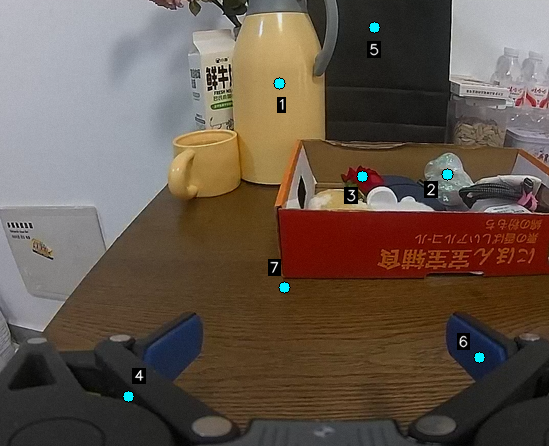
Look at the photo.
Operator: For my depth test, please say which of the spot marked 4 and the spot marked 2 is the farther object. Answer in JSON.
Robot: {"result": "spot marked 2"}
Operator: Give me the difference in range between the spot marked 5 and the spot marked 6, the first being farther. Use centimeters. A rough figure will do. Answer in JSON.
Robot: {"result_cm": 47}
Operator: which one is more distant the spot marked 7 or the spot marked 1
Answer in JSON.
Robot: {"result": "spot marked 1"}
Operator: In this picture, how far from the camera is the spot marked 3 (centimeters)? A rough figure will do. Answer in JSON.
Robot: {"result_cm": 38}
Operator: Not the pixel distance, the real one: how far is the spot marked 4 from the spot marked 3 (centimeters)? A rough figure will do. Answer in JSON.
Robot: {"result_cm": 34}
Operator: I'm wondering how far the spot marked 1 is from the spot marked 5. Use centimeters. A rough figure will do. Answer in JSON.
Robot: {"result_cm": 23}
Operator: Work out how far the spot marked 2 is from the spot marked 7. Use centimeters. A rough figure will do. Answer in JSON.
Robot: {"result_cm": 25}
